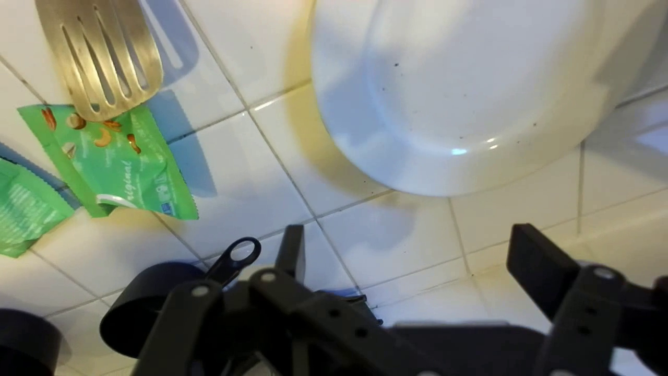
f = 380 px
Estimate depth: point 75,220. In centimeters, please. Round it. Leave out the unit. 30
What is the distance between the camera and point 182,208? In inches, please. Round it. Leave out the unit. 11
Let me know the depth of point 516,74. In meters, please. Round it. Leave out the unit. 0.25
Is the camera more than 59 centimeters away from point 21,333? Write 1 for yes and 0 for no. 0
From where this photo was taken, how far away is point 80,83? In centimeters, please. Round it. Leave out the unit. 22
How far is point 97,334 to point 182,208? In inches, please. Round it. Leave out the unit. 9
